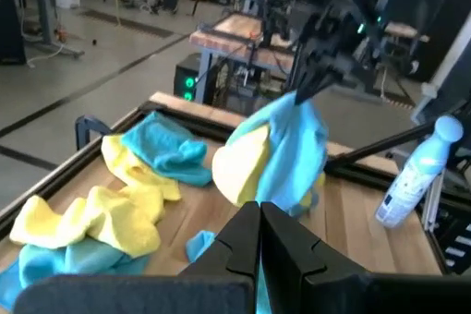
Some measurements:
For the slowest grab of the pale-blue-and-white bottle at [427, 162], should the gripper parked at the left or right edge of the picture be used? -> Left.
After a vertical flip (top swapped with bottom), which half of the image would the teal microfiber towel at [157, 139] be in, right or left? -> Left.
